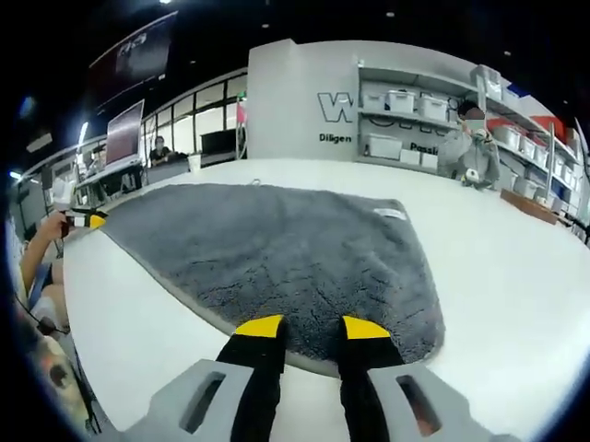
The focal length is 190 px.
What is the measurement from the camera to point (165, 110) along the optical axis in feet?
11.995

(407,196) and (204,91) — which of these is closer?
(407,196)

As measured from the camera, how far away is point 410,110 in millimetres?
1534

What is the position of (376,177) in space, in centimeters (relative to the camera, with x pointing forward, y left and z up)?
(64.4, -25.1, 18.7)

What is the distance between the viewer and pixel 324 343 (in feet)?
0.324

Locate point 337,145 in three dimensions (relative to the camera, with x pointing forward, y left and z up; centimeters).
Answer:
(254.5, -45.5, 119.6)

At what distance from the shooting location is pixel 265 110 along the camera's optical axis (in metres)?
2.515

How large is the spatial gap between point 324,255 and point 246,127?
3.004 metres

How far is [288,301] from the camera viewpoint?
12.8 cm

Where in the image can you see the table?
(516, 276)

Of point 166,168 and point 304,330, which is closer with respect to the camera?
point 304,330

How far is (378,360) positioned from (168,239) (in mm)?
257

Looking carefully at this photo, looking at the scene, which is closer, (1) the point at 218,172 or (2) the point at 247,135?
(1) the point at 218,172

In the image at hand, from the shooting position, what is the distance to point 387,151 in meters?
2.030

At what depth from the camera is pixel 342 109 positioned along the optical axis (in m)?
2.301

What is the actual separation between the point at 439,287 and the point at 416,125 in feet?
9.008

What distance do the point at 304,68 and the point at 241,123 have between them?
1.265m

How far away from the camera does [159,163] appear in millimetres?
2276
